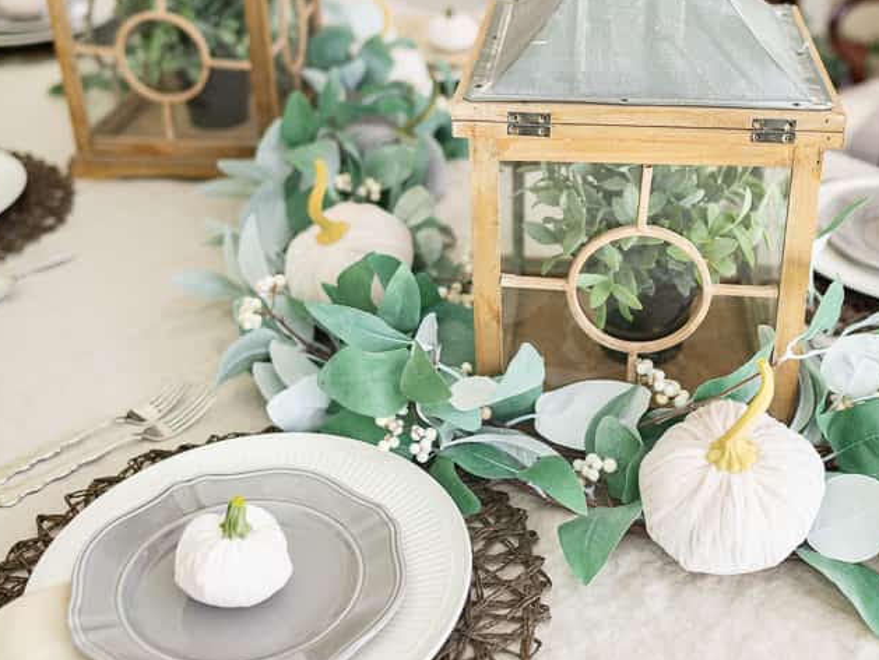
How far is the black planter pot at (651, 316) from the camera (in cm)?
80.2
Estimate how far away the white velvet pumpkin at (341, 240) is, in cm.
92.8
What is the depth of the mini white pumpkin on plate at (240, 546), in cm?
64.6
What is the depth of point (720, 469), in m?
0.69
